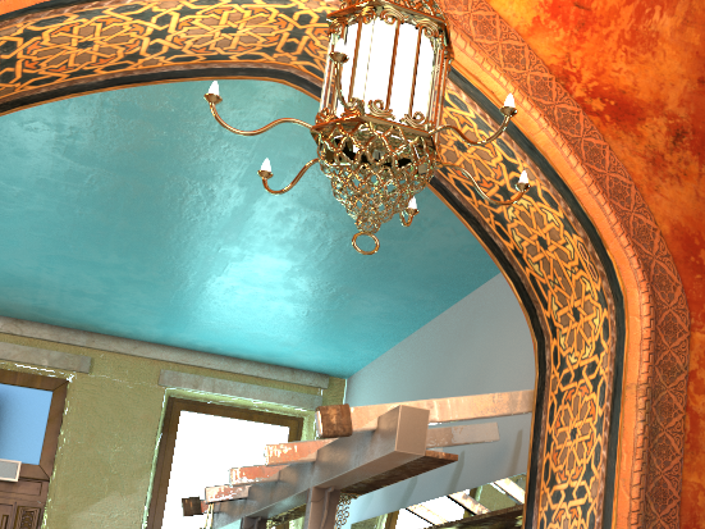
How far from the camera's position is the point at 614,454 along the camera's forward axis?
17.6 ft

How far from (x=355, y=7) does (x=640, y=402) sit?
2356 millimetres

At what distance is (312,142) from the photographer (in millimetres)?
7402

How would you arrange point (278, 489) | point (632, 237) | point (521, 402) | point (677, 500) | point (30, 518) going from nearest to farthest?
point (677, 500) < point (632, 237) < point (521, 402) < point (278, 489) < point (30, 518)

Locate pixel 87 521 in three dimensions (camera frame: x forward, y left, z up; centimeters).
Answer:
(1197, 269, -271)

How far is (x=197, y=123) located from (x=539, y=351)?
262 centimetres

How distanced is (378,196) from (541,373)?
265cm

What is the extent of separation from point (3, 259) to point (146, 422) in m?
2.71

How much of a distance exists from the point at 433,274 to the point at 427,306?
0.88m

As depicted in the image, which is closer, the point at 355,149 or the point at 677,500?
the point at 355,149

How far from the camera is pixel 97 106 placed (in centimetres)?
740

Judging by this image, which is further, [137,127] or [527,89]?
[137,127]

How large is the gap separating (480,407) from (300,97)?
2.13 meters

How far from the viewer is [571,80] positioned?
5.81m

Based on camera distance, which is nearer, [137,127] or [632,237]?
[632,237]

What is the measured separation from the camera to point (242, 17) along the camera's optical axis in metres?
5.84

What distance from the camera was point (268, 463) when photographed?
289 inches

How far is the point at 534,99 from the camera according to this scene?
568cm

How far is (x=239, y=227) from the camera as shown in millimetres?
8995

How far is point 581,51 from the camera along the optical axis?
19.2ft

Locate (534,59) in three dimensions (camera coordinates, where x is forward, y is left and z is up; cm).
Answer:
(573, -91, 105)

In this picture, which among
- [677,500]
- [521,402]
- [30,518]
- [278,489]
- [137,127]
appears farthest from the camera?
[30,518]

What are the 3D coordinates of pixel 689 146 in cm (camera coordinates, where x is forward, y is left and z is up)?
(593, -182, 67)
